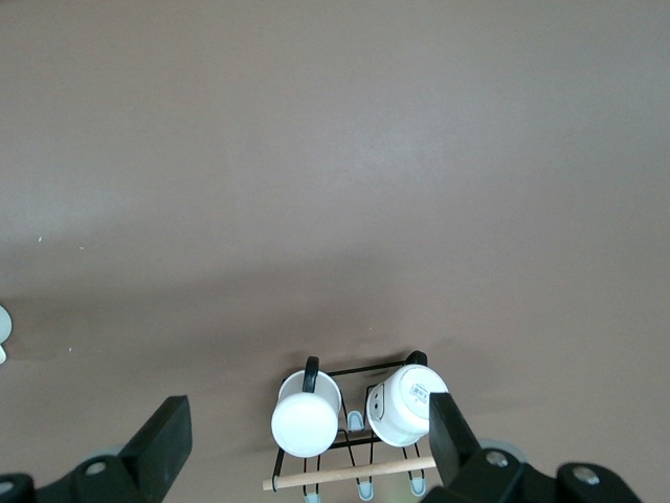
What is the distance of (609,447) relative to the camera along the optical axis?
686mm

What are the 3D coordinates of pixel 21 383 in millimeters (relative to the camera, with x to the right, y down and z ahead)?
(-528, 217, 670)

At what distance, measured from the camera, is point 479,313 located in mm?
654

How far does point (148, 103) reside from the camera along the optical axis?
60.8 centimetres

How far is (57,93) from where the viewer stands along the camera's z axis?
60.6cm

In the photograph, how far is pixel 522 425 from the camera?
2.233ft

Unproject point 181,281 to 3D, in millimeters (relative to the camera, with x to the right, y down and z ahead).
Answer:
(-250, 45, 647)

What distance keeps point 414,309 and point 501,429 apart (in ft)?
0.85

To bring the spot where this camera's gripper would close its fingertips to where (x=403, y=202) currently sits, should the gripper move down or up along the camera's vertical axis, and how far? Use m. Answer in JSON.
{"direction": "up", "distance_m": 0.138}

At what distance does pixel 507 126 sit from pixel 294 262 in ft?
1.27

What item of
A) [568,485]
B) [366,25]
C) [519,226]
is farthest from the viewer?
[519,226]

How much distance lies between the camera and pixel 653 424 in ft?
2.23

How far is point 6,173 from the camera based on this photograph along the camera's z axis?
622 mm

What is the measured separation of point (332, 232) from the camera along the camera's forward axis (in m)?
0.64

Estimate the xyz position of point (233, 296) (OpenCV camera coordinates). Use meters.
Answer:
(-0.166, 0.069, 0.651)

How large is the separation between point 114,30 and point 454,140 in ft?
1.75

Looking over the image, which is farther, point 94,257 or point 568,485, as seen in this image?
point 94,257

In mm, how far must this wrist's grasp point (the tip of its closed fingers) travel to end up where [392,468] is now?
410

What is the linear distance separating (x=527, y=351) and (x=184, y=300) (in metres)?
0.56

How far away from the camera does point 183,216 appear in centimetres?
63.3

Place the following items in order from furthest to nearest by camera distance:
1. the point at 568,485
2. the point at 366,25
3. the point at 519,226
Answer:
the point at 519,226, the point at 366,25, the point at 568,485

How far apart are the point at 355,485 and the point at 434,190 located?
513 mm

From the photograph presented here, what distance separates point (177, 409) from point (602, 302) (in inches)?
27.80

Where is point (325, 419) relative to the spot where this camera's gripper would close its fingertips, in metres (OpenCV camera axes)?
(-0.005, 0.153, 0.353)

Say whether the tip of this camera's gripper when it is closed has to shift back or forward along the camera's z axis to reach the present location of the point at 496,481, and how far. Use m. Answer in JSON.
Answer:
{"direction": "back", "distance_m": 0.068}

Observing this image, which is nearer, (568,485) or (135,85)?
(568,485)
